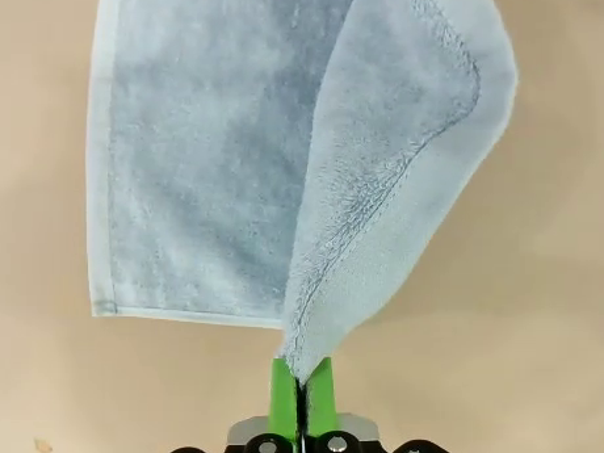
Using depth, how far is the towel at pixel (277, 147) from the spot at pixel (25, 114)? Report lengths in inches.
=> Around 7.5 in.
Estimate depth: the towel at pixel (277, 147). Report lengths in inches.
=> About 11.6 in.
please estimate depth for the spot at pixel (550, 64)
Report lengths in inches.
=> Roughly 10.8 in from the viewpoint.
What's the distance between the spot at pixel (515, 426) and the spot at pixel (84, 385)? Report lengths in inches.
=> About 13.3 in.
